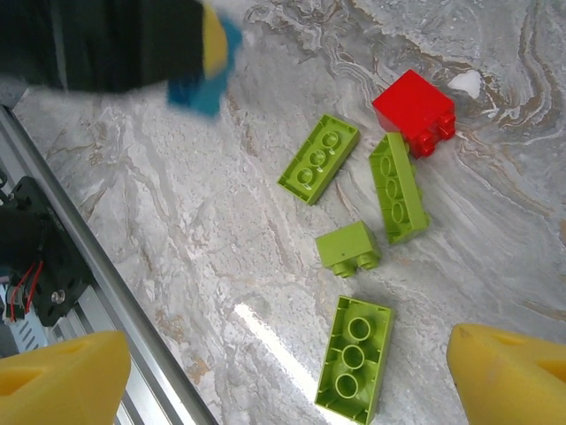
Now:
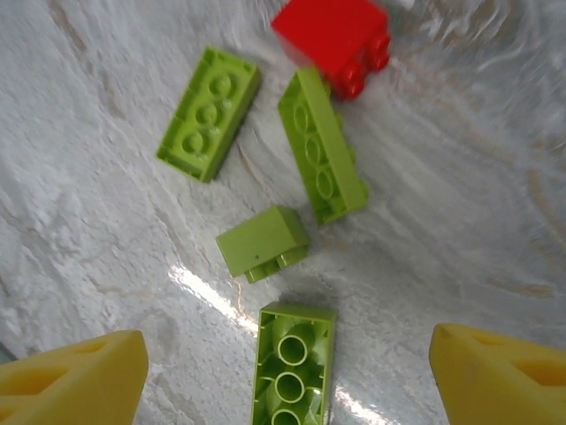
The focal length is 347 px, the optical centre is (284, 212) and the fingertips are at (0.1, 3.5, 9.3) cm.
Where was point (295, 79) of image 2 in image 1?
[385, 139]
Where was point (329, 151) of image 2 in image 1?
[403, 189]
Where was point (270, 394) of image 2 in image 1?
[336, 364]
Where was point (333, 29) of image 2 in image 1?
[415, 109]
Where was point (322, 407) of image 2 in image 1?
[376, 374]
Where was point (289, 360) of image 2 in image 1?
[356, 336]
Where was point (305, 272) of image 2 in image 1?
[375, 279]
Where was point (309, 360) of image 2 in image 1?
[371, 343]
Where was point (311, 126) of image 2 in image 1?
[393, 171]
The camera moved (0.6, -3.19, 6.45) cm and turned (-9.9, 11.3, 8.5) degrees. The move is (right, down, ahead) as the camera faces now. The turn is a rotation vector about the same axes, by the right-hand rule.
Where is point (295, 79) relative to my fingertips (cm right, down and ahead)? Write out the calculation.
Same point in image 1: (385, 139)
Lens distortion: small
Corrected for the turn = (385, 139) rotated by (9.9, -11.3, -8.5) degrees = (301, 67)
Disparity in y = 67 − 79 = -12 px
Pixels from centre = 67 − 212 = -145 px
Depth = (focal length × move down − pixels from centre × move ahead) / disparity = (347 × (-3.19) − (-145) × 6.45) / (-12) = (-1106.93 − (-935.25)) / (-12) = -171.68 / (-12) = 14.3 cm
Right of the camera = (x − centre x) × depth / focal length = (295 − 284) × 14.3 / 347 = 0.5 cm
Down from the camera = (y − centre y) × depth / focal length = (79 − 212) × 14.3 / 347 = -5.5 cm
From the fingertips = (right, down, depth) − fingertips = (0.5, -5.5, 14.3) − (0.1, 3.5, 9.3) = (0.4, -9.0, 5.0) cm
Between the fingers? no
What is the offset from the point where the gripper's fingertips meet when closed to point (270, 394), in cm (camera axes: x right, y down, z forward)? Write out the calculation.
Same point in image 1: (336, 364)
Lens distortion: small
Corrected for the turn = (336, 364) rotated by (9.9, -11.3, -8.5) degrees = (282, 292)
Disparity in y = 292 − 394 = -102 px
Pixels from centre = 292 − 212 = 80 px
Depth = (focal length × move down − pixels from centre × move ahead) / disparity = (347 × (-3.19) − 80 × 6.45) / (-102) = (-1106.93 − 516) / (-102) = -1622.93 / (-102) = 15.9 cm
Right of the camera = (x − centre x) × depth / focal length = (270 − 284) × 15.9 / 347 = -0.6 cm
Down from the camera = (y − centre y) × depth / focal length = (394 − 212) × 15.9 / 347 = 8.3 cm
From the fingertips = (right, down, depth) − fingertips = (-0.6, 8.3, 15.9) − (0.1, 3.5, 9.3) = (-0.7, 4.8, 6.6) cm
Between the fingers? no
